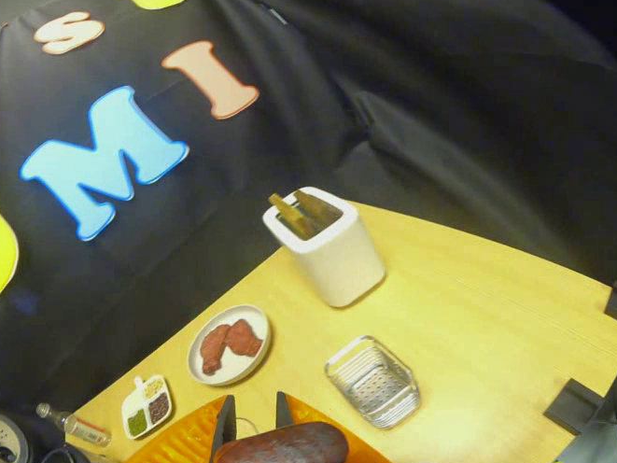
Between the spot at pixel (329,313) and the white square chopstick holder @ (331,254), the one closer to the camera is the white square chopstick holder @ (331,254).
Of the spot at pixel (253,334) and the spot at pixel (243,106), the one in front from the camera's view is the spot at pixel (253,334).
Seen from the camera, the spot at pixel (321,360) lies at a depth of four hundred thirty-two millimetres.
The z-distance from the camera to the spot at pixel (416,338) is three hundred ninety-four millimetres.
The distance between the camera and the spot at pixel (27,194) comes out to four hundred sixty millimetres.
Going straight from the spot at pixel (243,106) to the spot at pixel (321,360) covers seven hundred sixty-four millimetres.
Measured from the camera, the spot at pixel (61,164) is five hundred five millimetres away.
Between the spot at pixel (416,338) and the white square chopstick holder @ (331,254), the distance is one hundred ninety-two millimetres.
